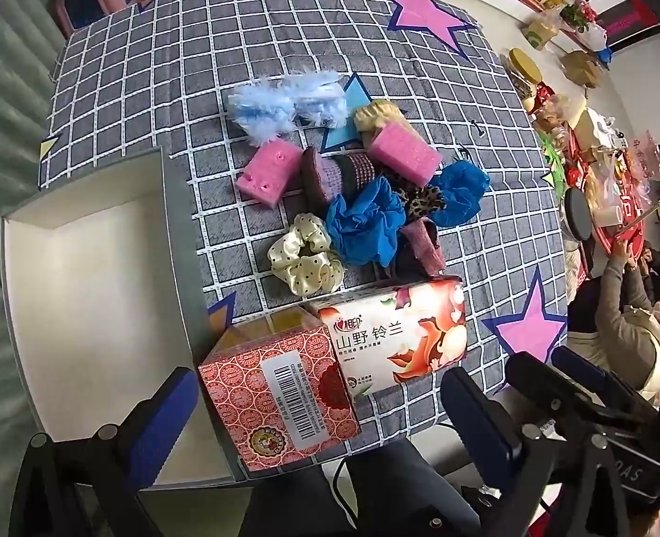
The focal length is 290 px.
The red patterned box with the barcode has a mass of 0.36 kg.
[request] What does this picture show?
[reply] It shows a gripper's view of a checked table with colourful scrunchies, pink blocks, two printed boxes and an empty open box.
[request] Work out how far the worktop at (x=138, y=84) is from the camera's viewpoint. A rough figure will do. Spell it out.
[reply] Twenty-five centimetres.
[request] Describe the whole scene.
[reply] A table covered with a grey and white checked cloth with star shapes holds a pile of scrunchies, pink blocks and fluffy blue items, next to two printed boxes and an open, empty grey box. Black gripper parts show at the bottom edge, along with someone's dark-trousered legs. On the right, a person is near a cluttered area with red items.
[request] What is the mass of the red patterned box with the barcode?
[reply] 0.36 kg
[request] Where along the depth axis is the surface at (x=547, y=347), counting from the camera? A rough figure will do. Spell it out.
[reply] Thirty-eight centimetres.
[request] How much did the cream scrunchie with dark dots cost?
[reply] Can't tell from the photo.
